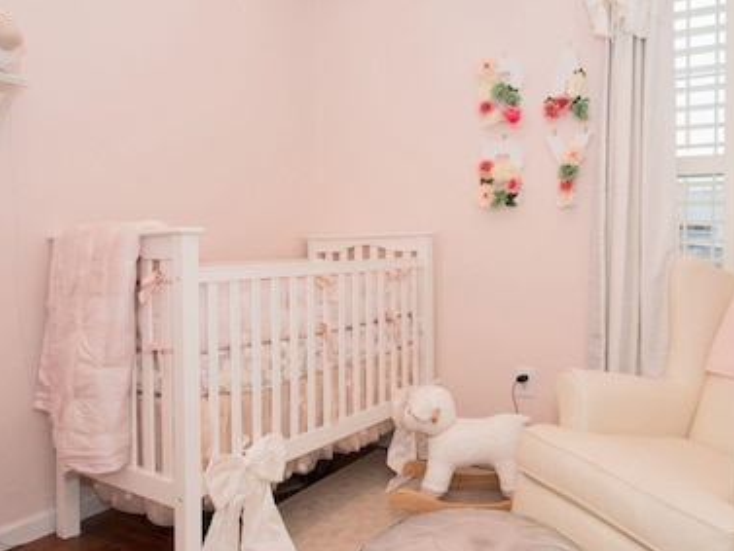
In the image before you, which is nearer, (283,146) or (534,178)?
(534,178)

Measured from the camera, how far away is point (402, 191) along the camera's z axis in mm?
2802

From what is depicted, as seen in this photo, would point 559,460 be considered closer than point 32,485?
Yes

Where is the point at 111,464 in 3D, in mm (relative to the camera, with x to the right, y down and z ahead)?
(-718, 539, 1790)

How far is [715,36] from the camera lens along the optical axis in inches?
77.4

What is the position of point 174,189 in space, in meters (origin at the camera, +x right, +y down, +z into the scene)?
(-0.76, -0.35, 2.45)

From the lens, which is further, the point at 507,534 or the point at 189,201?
the point at 189,201

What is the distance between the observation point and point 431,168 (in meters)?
2.70

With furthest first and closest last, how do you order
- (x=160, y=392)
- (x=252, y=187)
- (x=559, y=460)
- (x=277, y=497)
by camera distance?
(x=252, y=187) → (x=277, y=497) → (x=160, y=392) → (x=559, y=460)

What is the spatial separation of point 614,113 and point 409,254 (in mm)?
1043

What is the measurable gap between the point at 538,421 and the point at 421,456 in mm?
522

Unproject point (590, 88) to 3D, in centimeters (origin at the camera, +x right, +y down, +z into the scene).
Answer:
(91, -75, 223)

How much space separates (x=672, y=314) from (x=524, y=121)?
1058mm

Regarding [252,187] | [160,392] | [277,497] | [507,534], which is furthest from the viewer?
[252,187]

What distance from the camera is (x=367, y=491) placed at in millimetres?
2296

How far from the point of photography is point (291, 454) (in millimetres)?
1924

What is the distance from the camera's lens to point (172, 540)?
6.62 ft

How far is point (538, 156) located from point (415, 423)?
1.20 m

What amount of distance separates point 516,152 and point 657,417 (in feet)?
4.09

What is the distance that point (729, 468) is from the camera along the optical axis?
1.39 m

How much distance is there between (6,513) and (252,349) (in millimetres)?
968

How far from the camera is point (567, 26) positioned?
2.29 m

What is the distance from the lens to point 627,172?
209cm
